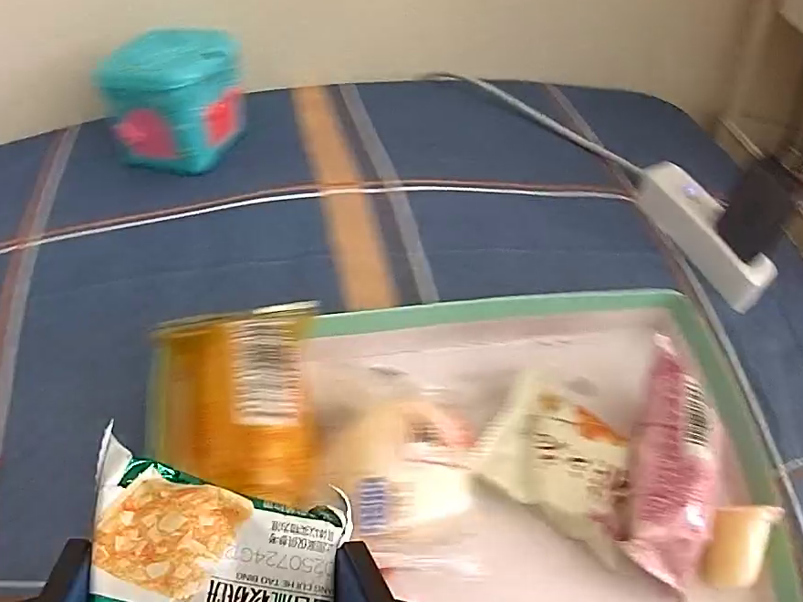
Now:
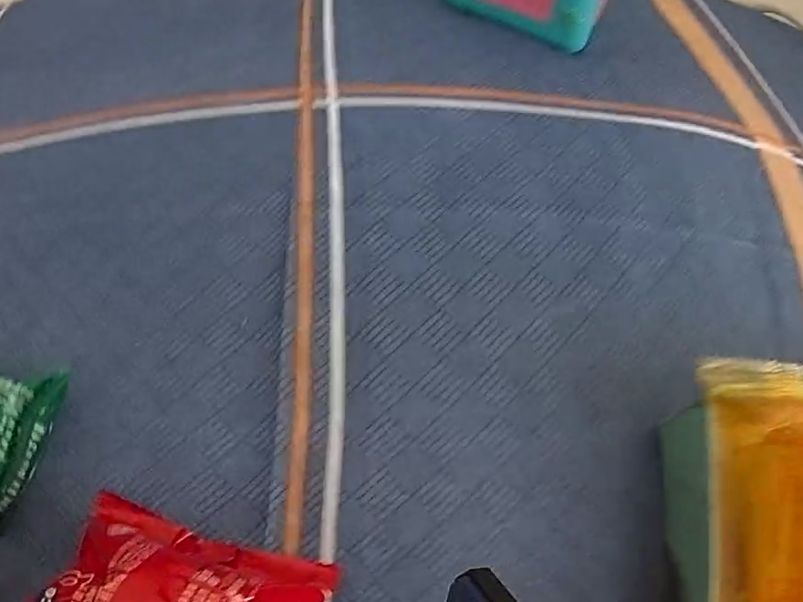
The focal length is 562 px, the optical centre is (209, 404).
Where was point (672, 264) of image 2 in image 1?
[210, 288]
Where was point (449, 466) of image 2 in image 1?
[51, 410]
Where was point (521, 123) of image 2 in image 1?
[135, 232]
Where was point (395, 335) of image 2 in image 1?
[35, 355]
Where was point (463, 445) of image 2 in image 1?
[59, 400]
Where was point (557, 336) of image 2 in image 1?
[118, 342]
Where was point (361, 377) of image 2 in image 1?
[17, 376]
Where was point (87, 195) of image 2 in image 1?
out of view
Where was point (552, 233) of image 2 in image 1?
[130, 290]
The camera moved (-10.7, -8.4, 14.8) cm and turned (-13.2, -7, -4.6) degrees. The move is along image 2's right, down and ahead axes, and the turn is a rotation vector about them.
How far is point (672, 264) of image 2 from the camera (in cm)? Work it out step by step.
Same point in image 1: (210, 288)
Lens distortion: too large to triangulate
Depth ≈ 13.3 cm
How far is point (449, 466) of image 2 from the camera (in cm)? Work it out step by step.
Same point in image 1: (51, 410)
Lens distortion: too large to triangulate
Depth ≈ 13.7 cm
